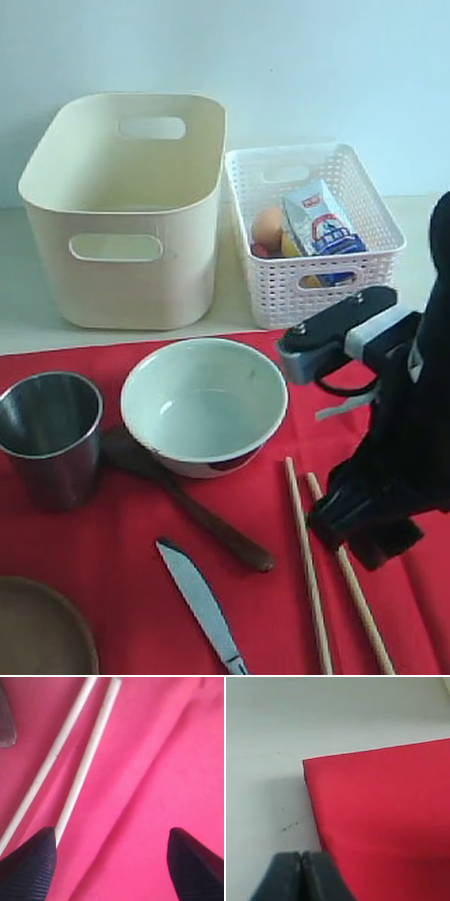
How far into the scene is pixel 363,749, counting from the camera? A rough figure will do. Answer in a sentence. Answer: In this image, the depth of pixel 363,749 is roughly 46 centimeters.
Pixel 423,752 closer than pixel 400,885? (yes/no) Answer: No
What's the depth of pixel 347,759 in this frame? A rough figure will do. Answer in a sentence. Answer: As far as I can tell, pixel 347,759 is 43 centimeters from the camera.
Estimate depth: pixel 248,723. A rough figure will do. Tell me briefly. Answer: The camera sees pixel 248,723 at a depth of 50 centimeters.
